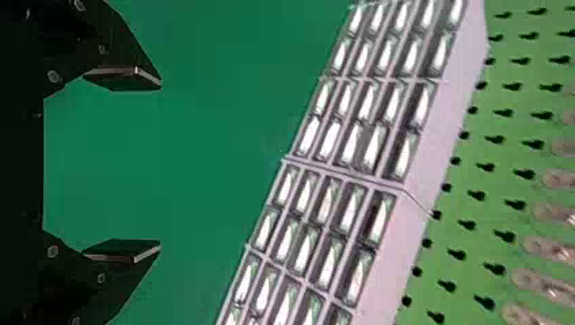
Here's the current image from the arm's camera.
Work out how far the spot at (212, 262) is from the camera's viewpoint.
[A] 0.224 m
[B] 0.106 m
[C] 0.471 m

C

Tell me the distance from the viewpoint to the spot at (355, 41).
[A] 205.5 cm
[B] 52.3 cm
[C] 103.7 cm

B

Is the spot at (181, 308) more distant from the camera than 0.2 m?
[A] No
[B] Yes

B

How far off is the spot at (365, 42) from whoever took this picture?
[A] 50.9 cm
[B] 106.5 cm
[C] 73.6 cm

A

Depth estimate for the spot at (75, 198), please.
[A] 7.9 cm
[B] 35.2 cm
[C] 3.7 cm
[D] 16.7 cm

B

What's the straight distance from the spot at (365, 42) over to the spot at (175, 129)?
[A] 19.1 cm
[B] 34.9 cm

B

